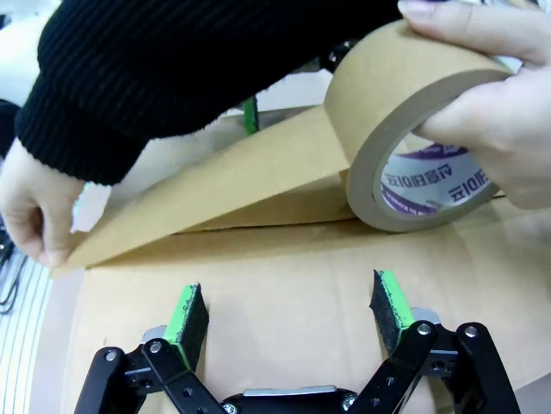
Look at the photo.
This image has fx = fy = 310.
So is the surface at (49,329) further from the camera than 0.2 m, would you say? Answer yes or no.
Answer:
Yes.
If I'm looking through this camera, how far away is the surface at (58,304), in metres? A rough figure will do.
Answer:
0.27 m.
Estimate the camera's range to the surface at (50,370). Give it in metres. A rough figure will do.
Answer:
0.22 m.
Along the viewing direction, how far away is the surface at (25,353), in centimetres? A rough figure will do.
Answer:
23 cm.
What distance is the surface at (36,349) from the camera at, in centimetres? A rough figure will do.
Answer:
24 cm.
